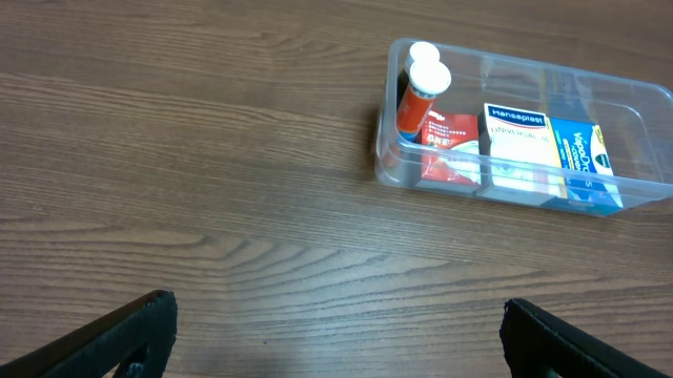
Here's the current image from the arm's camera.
1. Is it the case that the spot at pixel <77, 70> lies farther from the camera than the spot at pixel <394, 324>?
yes
2. Camera distance of the spot at pixel <191, 227>? Measure in centimeters.
33.9 cm
3. If I'm looking through this camera, how far away is the spot at pixel <146, 250>? Measure in centimeters.
32.4 cm
4. Give me the range from the camera to the spot at pixel <346, 179>. Measure in centimeters.
38.5 cm
